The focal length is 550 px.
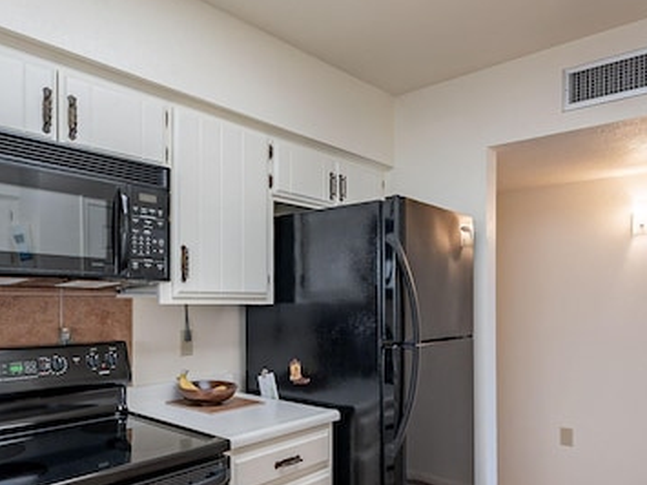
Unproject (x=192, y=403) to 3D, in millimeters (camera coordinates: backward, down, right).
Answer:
(-2151, 659, -538)

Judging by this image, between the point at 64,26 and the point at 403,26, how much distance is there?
1.40 meters

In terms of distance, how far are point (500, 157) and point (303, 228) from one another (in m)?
1.28

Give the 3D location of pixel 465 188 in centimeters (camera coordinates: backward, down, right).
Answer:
(-298, -26, 70)

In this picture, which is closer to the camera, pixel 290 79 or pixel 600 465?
pixel 290 79

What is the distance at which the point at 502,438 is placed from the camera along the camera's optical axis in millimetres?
3841

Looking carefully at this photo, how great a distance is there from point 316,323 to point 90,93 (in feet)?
4.08

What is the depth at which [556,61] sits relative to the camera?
2.76m

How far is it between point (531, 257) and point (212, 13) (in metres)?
2.62

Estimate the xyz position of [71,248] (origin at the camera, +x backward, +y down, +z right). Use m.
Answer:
(-1.57, 0.02, -0.76)

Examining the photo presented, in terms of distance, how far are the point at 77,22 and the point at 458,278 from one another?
72.6 inches

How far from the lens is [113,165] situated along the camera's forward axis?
5.65 feet

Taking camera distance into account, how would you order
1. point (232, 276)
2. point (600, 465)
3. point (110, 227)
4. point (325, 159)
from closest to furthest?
point (110, 227) < point (232, 276) < point (325, 159) < point (600, 465)

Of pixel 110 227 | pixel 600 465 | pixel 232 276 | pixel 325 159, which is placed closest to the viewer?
pixel 110 227

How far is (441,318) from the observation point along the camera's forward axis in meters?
2.44

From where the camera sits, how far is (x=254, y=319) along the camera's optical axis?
2555mm

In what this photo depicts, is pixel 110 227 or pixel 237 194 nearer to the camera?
pixel 110 227

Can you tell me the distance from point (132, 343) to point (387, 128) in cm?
188

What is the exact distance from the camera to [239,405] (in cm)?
221

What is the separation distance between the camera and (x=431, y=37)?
8.58ft

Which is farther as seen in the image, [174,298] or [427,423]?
[427,423]

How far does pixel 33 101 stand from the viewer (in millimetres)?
1617

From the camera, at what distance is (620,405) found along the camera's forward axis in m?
3.47
